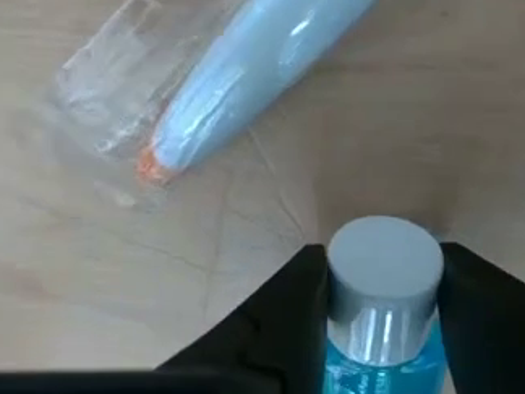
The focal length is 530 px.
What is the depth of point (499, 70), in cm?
9.7
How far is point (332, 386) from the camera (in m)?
0.116
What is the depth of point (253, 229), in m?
0.128
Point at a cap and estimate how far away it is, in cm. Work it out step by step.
Pixel: (383, 252)
Edges: (385, 218), (385, 365)
Size in pixels = 365 - 218 = 147 px
True size ≈ 2.9 cm
Distance from the camera = focal length × true size / size in pixels = 530 × 2.9 / 147 = 10.5 cm
